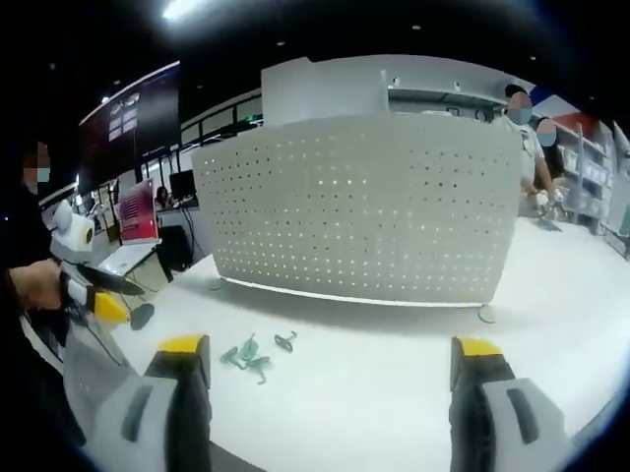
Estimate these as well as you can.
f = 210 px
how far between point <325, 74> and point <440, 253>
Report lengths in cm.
299.8 cm

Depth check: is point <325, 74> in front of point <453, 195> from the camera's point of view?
no

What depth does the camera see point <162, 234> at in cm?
205.6 cm

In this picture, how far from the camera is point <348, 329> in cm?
36.9 cm

